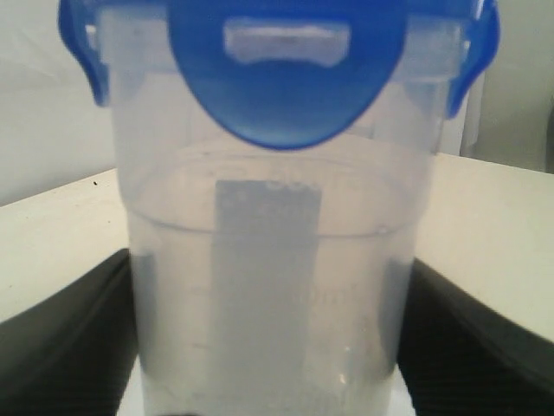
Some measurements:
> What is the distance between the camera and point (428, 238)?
~42 cm.
